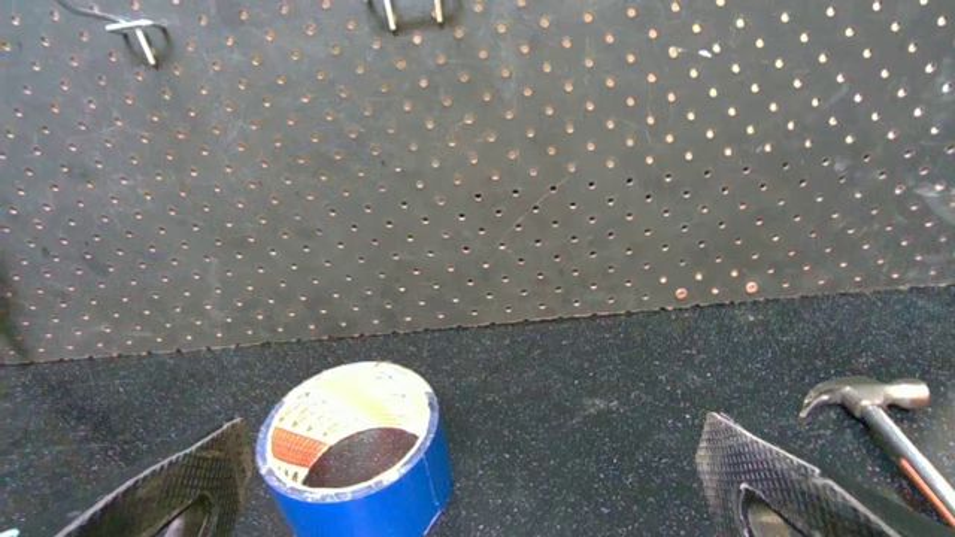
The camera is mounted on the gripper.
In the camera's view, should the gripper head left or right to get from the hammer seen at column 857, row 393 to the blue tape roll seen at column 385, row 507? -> Left.
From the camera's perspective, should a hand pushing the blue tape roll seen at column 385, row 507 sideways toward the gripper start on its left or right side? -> Left.
